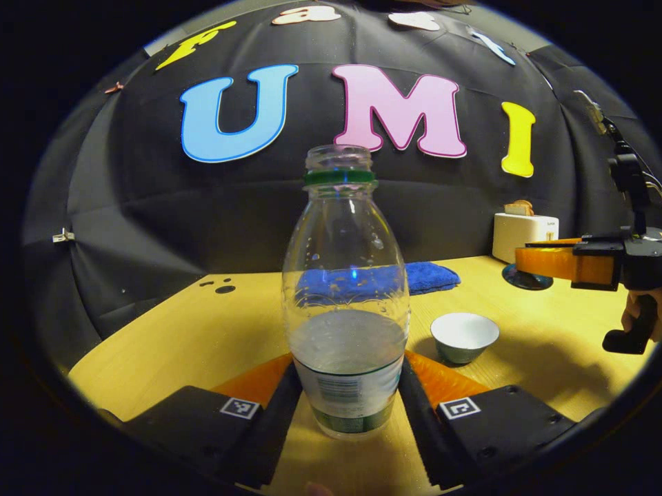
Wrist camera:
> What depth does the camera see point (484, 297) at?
0.351 m
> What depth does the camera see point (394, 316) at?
0.088 m
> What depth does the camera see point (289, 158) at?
0.449 m
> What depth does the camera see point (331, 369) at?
0.086 m
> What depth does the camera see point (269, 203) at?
0.490 m
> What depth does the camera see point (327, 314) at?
0.085 m
